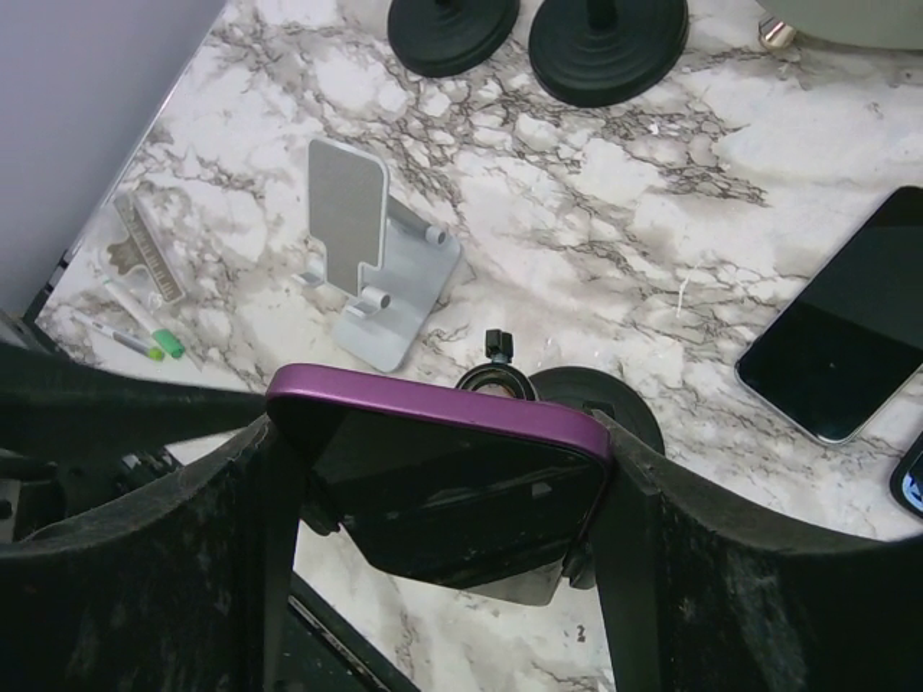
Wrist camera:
<question>Where does the purple-edged phone lie, in cm, relative to the point between the gripper's closed fingertips? Use camera axes x right, y down, z forward.</question>
<answer>(0.4, 1.2, -2.1)</answer>
